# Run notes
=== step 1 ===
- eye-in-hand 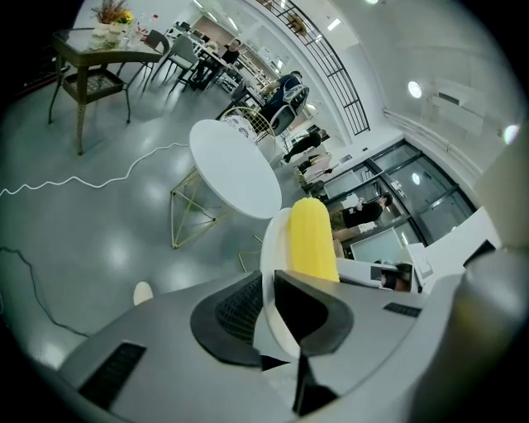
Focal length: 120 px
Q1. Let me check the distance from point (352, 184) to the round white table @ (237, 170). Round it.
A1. roughly 4.7 metres

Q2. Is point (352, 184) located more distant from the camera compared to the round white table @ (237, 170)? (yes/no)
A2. Yes.

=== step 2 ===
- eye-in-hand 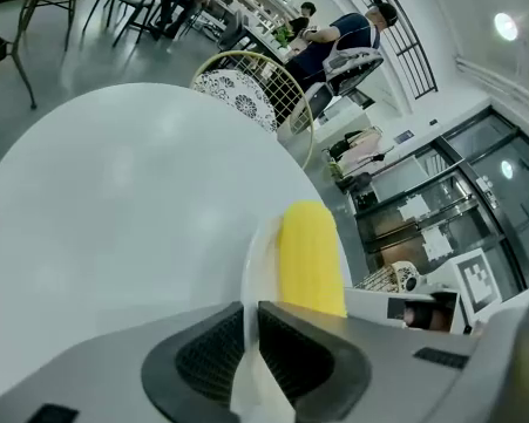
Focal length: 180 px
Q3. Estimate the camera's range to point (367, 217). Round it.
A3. Depth: 3.8 metres.

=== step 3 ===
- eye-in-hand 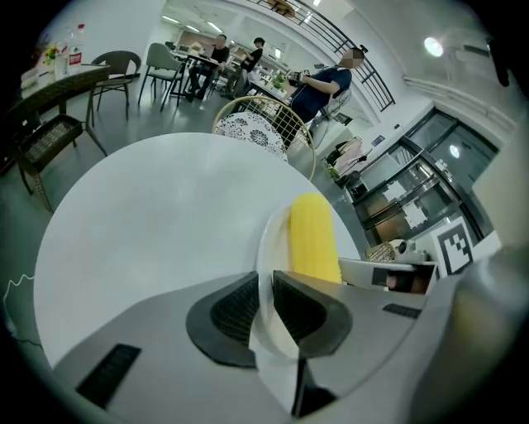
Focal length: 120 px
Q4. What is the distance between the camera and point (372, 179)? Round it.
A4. It's 3.1 metres away.

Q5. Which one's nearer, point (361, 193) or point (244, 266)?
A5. Point (244, 266) is the nearer one.

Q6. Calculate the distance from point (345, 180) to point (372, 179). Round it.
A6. They're about 0.9 metres apart.

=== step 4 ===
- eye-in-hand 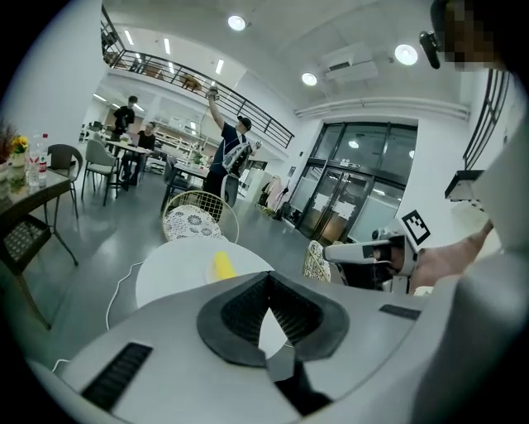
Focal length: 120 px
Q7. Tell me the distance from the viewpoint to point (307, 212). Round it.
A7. Depth: 4.4 metres.

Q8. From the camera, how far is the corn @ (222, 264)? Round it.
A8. Depth: 0.4 metres.

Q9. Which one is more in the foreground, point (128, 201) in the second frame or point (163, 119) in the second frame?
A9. Point (128, 201) in the second frame, it seems.

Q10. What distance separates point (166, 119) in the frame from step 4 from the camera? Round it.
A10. About 3.0 metres from the camera.

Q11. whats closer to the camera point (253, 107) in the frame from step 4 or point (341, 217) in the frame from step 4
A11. The closer one is point (341, 217) in the frame from step 4.

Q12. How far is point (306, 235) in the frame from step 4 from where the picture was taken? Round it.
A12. Maybe 4.1 metres.

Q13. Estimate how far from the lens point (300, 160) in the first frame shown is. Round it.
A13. 4.8 metres.

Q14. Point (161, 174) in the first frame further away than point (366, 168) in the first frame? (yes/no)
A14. No.

